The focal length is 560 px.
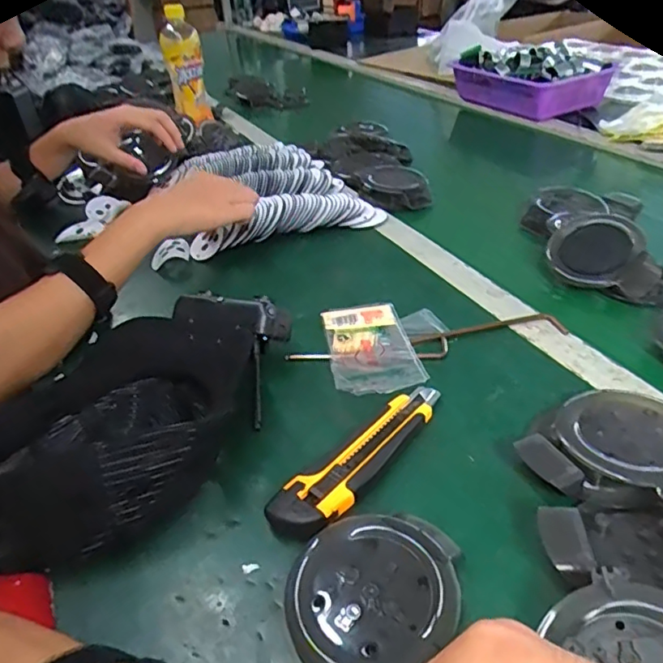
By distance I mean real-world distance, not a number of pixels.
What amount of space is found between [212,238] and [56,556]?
15.11 inches

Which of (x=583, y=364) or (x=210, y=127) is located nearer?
(x=583, y=364)

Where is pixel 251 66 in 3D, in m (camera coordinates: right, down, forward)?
(-0.325, -1.082, 2.268)

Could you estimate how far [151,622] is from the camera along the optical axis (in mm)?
308

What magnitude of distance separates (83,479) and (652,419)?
369mm

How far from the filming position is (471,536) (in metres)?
0.34

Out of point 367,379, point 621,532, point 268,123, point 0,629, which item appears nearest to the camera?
point 0,629

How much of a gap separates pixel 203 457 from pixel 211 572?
71 millimetres

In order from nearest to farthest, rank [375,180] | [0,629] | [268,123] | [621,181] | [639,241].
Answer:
[0,629] < [639,241] < [375,180] < [621,181] < [268,123]

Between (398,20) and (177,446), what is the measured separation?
177.4 centimetres

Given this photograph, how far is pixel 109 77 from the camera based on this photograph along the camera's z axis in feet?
4.48

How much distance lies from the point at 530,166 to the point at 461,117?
0.573ft

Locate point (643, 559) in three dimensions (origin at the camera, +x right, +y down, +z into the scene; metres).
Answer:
(0.172, 0.126, 0.307)

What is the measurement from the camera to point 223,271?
622 millimetres

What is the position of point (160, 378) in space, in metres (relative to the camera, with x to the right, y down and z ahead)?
(-0.130, 0.036, 0.423)

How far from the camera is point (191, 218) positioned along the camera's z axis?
56.8 centimetres

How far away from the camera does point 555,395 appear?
420 millimetres

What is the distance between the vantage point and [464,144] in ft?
3.78

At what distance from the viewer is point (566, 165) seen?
1.03 meters

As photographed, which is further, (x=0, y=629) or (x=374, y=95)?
(x=374, y=95)

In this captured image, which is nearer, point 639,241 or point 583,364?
point 583,364

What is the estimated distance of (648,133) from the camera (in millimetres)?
819

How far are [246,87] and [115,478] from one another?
3.479 feet
